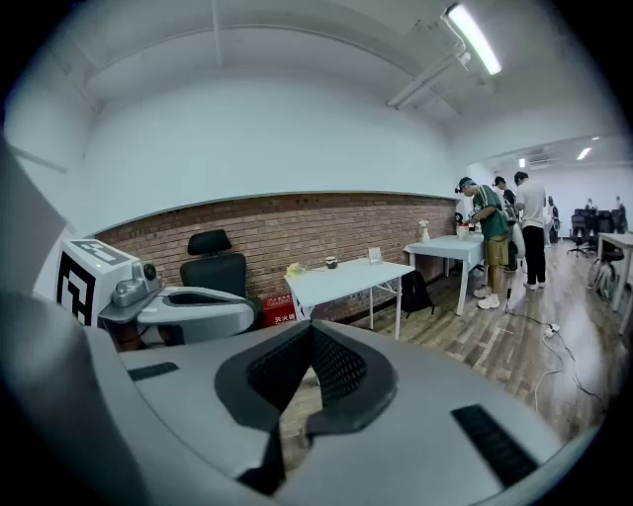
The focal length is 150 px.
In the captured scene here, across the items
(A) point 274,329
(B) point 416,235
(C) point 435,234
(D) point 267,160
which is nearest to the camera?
(A) point 274,329

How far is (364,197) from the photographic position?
1.545 m

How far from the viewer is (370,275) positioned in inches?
36.30

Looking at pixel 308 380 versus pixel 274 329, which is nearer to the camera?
pixel 274 329

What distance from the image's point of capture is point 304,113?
1.151 meters

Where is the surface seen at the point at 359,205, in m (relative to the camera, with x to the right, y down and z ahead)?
(0.467, -0.482, 1.531)

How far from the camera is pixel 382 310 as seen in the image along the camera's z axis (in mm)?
1701

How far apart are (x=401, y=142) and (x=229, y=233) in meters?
2.278

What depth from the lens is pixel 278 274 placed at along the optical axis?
1.305m

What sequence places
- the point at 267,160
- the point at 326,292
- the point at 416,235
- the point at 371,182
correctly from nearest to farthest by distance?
the point at 326,292
the point at 267,160
the point at 371,182
the point at 416,235

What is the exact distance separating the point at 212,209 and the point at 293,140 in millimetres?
918

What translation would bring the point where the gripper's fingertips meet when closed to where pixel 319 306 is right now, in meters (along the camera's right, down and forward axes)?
(0.047, 0.523, 1.346)

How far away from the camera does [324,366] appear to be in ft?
0.286

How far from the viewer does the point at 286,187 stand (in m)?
1.158

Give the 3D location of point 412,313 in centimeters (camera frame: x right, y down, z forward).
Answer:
(114.8, 75.8, 151.2)

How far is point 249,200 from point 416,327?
2031mm

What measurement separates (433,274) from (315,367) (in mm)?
2840

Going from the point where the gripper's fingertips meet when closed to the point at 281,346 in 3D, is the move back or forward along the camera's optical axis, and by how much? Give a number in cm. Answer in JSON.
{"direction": "back", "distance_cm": 3.2}

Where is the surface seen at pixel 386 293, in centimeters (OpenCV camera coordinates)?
(88.4, 54.3, 174.2)

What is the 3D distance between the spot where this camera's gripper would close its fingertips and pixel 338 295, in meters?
0.629

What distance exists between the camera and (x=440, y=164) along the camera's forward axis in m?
1.884

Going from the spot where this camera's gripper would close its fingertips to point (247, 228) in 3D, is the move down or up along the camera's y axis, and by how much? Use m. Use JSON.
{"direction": "up", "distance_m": 0.233}

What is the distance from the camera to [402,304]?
1.664m

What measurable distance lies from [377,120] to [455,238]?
1951 mm

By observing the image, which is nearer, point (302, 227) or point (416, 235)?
point (302, 227)

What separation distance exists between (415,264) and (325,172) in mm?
1747

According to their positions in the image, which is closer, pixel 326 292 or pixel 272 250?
pixel 326 292
